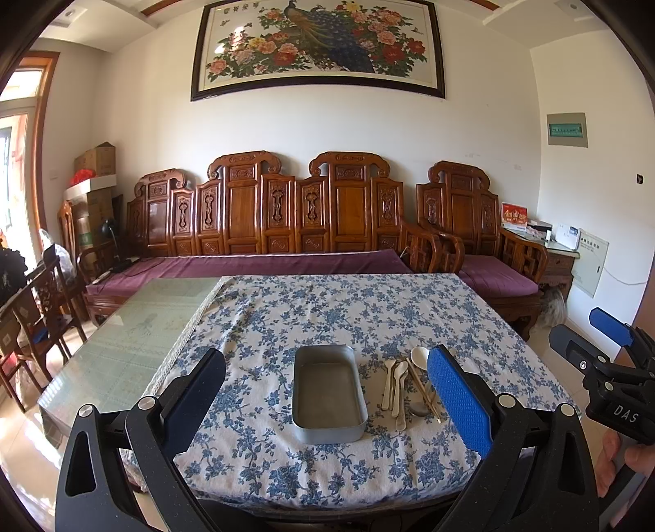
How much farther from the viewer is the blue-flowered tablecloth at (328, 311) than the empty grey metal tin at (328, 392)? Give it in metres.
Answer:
0.28
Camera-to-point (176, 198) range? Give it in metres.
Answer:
1.54
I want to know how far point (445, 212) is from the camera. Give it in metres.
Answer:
1.58
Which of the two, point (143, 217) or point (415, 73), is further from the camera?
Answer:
point (143, 217)
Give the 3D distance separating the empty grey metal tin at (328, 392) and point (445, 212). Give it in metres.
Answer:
1.54
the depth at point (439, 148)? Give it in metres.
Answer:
1.49
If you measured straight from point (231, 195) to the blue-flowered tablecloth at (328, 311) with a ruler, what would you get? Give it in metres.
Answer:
1.22
